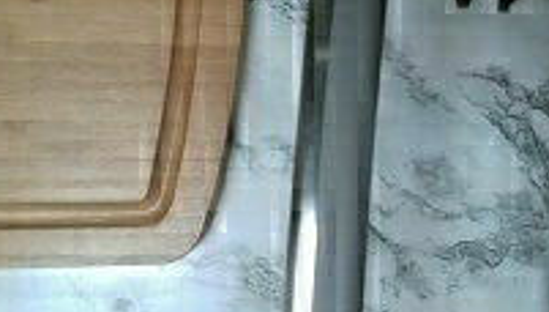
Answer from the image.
- the spot at (12, 234) observed depth: 321 mm
- the spot at (462, 192) observed depth: 343 mm
- the spot at (42, 130) observed depth: 321 mm
- the spot at (271, 86) observed depth: 343 mm
- the spot at (170, 250) observed depth: 322 mm
